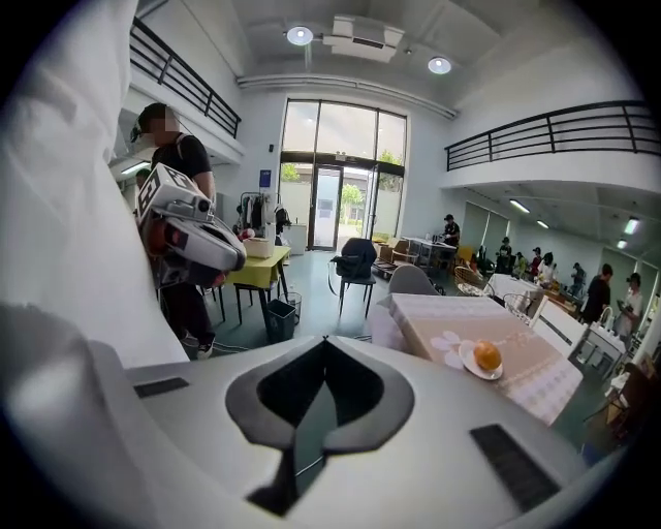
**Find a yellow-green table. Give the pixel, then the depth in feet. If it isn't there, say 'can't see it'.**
column 253, row 267, 3 feet

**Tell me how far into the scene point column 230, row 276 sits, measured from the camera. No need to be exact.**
3 feet

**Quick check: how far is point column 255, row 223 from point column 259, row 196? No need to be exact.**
2 feet

